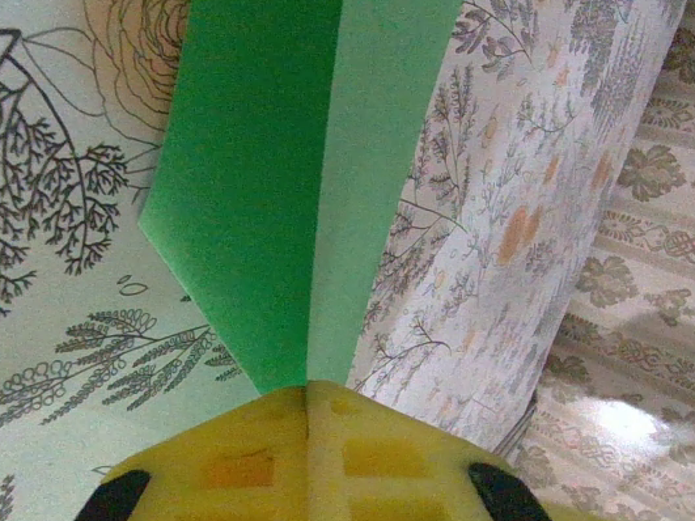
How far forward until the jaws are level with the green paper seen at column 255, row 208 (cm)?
Looks like 1.1cm.
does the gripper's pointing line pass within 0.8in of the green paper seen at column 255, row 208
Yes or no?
no
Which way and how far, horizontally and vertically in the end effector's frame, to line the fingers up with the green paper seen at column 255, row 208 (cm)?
Move the gripper 0.9cm left and 3.5cm up.
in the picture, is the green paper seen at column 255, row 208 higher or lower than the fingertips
In the picture, the green paper seen at column 255, row 208 appears higher than the fingertips.
